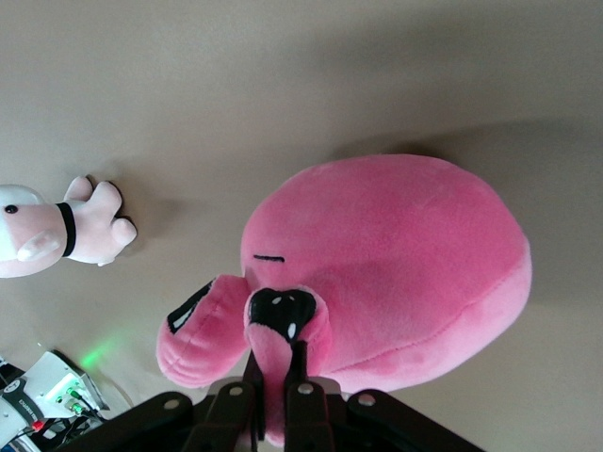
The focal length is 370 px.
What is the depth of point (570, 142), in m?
0.24
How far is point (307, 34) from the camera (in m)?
0.29
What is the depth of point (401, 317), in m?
0.17
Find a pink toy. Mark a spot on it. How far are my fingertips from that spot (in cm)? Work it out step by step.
Where the fingertips would meet: pixel (279, 360), depth ≈ 16.4 cm
Pink toy: pixel (388, 261), depth ≈ 18.5 cm
Forward = object depth - fingertip depth = 18.5 - 16.4 = 2.1 cm
Right of the fingertips ≈ 5.4 cm
Down from the fingertips ≈ -4.3 cm
Straight-line distance = sqrt(forward^2 + right^2 + down^2) = sqrt(2.1^2 + 5.4^2 + (-4.3)^2) = 7.2 cm
